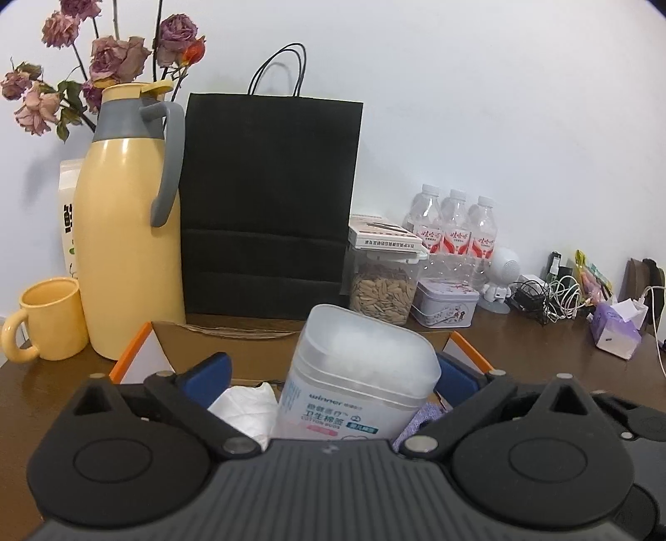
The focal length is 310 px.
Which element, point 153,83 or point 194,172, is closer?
point 153,83

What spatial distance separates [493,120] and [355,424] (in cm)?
64.6

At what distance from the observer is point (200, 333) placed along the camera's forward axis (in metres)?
0.278

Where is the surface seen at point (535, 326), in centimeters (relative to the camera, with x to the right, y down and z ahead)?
(41.8, 10.0, 53.4)

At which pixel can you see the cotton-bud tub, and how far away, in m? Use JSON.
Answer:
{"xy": [358, 383], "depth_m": 0.106}

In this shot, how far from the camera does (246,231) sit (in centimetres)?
42.5

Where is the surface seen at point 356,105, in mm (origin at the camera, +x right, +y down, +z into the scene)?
(33, -233, 372)

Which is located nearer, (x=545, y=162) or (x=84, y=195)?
(x=84, y=195)

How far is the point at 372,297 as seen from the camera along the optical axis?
0.465 meters

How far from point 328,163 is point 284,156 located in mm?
61

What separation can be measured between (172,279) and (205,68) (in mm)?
376

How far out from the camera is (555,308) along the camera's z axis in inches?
23.16

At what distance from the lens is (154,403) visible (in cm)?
7.7

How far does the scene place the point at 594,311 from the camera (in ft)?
1.877

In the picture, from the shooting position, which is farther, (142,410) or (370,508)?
(142,410)

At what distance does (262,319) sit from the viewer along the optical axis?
18.14 inches

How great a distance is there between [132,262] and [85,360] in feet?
0.486

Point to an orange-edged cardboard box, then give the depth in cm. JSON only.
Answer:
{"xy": [137, 358], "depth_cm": 22.5}

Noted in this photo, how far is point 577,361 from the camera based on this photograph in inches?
16.05
